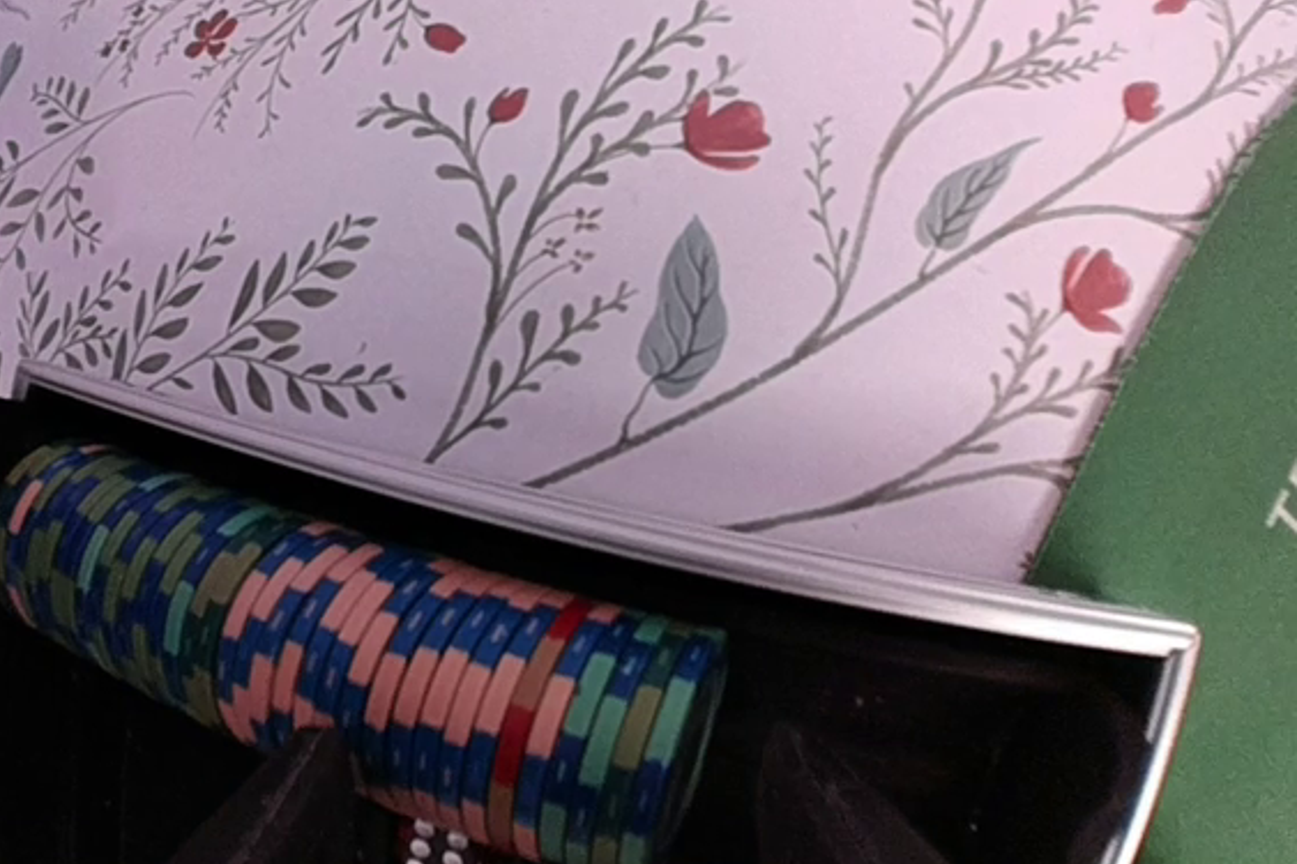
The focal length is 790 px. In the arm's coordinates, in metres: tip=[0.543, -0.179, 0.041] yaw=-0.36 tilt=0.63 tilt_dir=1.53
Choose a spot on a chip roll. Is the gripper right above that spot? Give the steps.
Chip roll: at (353, 643)
Spot straight below the gripper: (556, 765)
Offset right in the image ≈ -0.024 m
Offset up in the image ≈ 0.016 m
Image right, in the arm's axes = (cos(yaw), sin(yaw)) = (cos(-0.36), sin(-0.36)) = (0.936, -0.352)
Image up, in the arm's axes = (-sin(yaw), cos(yaw)) = (0.352, 0.936)
Move = offset right × image right + offset up × image up = -0.024 × (0.936, -0.352) + 0.016 × (0.352, 0.936) = (-0.017, 0.023) m
Goal = tip + move = (0.543, -0.179) + (-0.017, 0.023) = (0.526, -0.156) m
Distance to move = √((-0.017)² + 0.023²) = 0.029 m
Lined up (within 0.02 m)? 0.029 ≥ 0.02, so no
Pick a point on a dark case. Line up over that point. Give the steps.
Dark case: at (795, 581)
Spot straight below the gripper: (556, 765)
Offset right in the image ≈ 0.030 m
Offset up in the image ≈ 0.025 m
Image right, in the arm's axes = (cos(yaw), sin(yaw)) = (cos(-0.36), sin(-0.36)) = (0.936, -0.352)
Image up, in the arm's axes = (-sin(yaw), cos(yaw)) = (0.352, 0.936)
Move = offset right × image right + offset up × image up = 0.030 × (0.936, -0.352) + 0.025 × (0.352, 0.936) = (0.037, 0.013) m
Goal = tip + move = (0.543, -0.179) + (0.037, 0.013) = (0.580, -0.166) m
Distance to move = √(0.037² + 0.013²) = 0.039 m
Lined up to begin with (within 0.02 m)? 0.039 ≥ 0.02, so no
